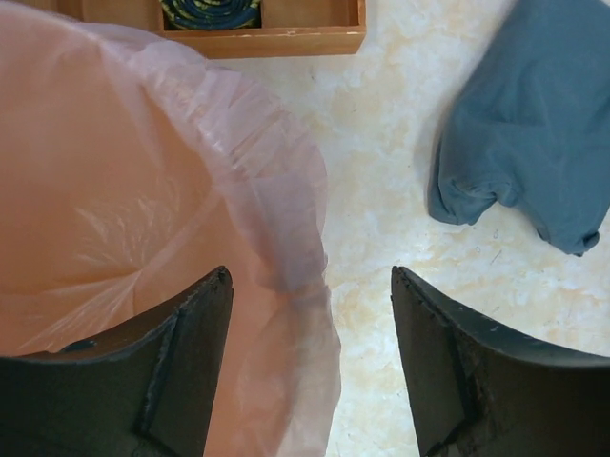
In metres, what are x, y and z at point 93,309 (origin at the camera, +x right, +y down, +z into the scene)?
(-0.158, 0.059, 0.270)

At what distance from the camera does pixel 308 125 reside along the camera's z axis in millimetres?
371

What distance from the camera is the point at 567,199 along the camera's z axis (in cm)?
35.3

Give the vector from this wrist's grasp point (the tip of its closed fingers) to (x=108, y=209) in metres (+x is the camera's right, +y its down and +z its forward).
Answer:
(-0.143, -0.033, 0.112)

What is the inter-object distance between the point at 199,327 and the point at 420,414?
0.070 metres

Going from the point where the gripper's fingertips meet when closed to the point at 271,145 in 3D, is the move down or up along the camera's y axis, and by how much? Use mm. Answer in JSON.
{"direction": "up", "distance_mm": 48}

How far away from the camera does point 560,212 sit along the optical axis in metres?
0.352

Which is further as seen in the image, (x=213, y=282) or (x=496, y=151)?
(x=496, y=151)

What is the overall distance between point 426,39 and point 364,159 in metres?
0.136

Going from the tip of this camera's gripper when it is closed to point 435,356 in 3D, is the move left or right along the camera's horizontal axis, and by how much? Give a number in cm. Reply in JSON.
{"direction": "right", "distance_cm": 3.1}

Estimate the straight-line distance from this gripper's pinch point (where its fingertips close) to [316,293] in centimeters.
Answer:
1.7

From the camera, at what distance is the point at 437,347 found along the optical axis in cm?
9.2

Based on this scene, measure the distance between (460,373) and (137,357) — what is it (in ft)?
0.216

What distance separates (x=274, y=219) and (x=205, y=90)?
4.7 cm

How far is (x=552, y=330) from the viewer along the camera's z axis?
1.326 ft

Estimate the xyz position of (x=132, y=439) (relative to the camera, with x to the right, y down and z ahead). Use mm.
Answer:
(-35, 42, 73)

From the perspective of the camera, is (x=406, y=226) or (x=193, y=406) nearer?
(x=193, y=406)

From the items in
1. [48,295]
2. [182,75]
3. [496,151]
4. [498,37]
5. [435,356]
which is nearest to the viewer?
[435,356]

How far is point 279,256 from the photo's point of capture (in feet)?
0.420

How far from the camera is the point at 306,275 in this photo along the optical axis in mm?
131

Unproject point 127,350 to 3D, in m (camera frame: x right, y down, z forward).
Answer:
(-0.035, 0.023, 0.071)

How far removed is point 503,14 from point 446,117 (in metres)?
0.120

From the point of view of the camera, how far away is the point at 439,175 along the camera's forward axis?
351 mm

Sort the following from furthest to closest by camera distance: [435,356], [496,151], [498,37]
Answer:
[498,37], [496,151], [435,356]

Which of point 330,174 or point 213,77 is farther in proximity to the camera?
point 330,174

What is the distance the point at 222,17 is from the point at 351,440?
0.430 meters

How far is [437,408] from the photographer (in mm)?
94
